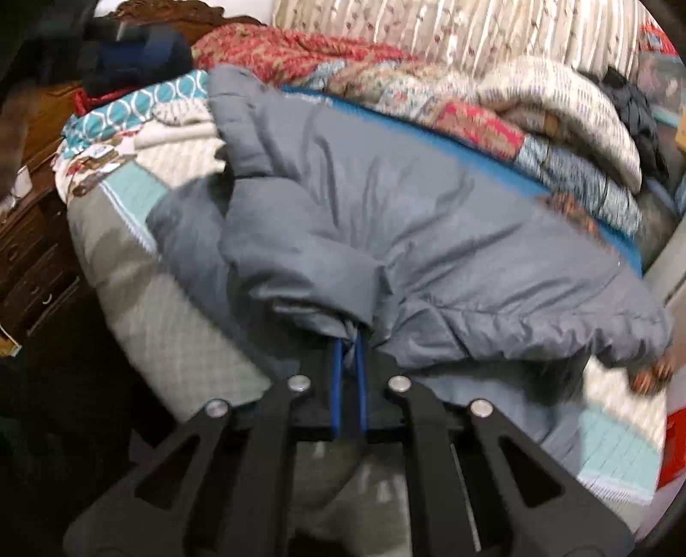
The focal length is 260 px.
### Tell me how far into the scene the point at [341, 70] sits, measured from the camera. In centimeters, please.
67.7 centimeters.

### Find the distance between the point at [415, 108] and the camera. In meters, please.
0.610 meters.

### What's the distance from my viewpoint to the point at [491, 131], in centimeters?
54.7 centimeters.

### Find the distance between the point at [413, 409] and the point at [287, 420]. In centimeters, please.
3.5 centimeters.

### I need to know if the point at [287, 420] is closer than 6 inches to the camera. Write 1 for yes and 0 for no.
1

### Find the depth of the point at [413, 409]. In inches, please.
2.6 inches.

